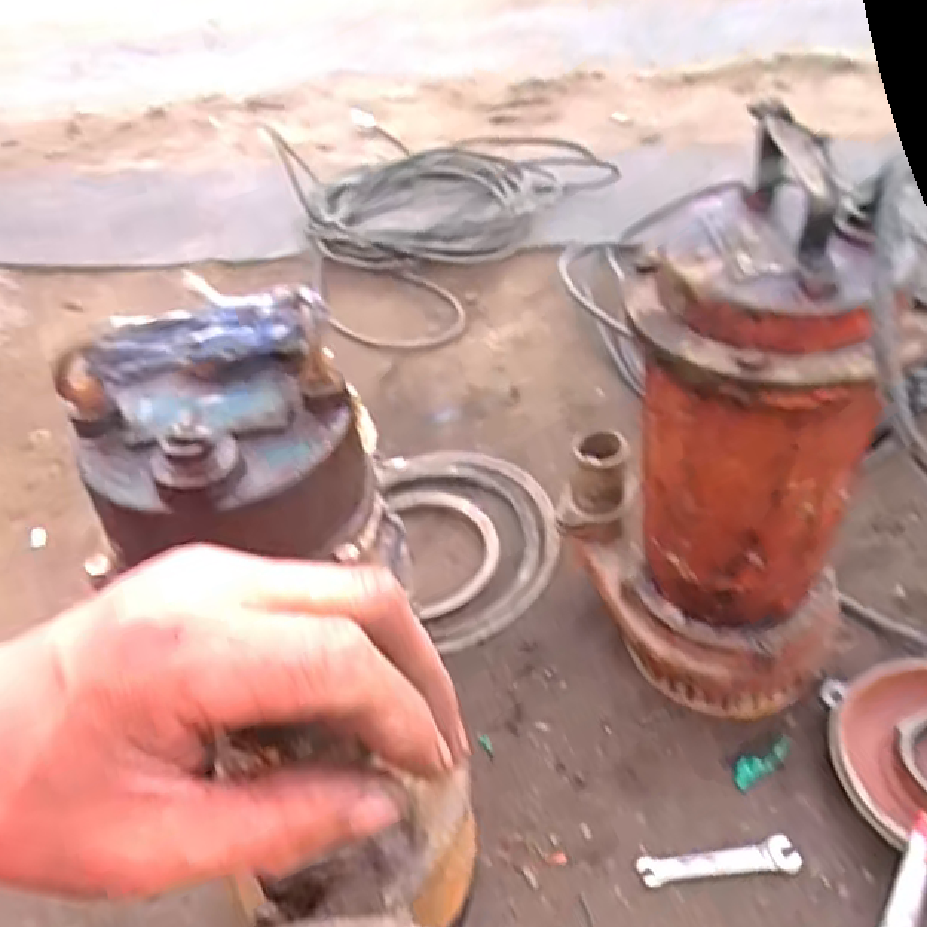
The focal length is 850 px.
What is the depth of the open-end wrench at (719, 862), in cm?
65.2
